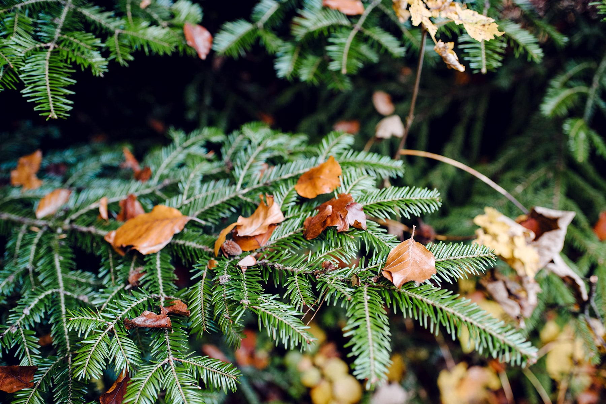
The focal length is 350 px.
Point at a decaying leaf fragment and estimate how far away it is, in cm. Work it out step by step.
Location: (148, 230)
Endpoints: (111, 243), (188, 216)
Apparent size = sqrt((188 - 111)^2 + (243 - 216)^2) = 82 px
Real size ≈ 7.4 cm
Distance = focal length * real size / apparent size = 350 * 7.4 / 82 = 31.6 cm
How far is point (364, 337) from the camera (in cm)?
22.6
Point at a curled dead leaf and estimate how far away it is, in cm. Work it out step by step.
Location: (319, 179)
Endpoints: (297, 193), (340, 166)
Apparent size = sqrt((340 - 297)^2 + (193 - 166)^2) = 51 px
Real size ≈ 4.4 cm
Distance = focal length * real size / apparent size = 350 * 4.4 / 51 = 30.2 cm
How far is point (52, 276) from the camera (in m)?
0.321
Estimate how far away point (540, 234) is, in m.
0.362
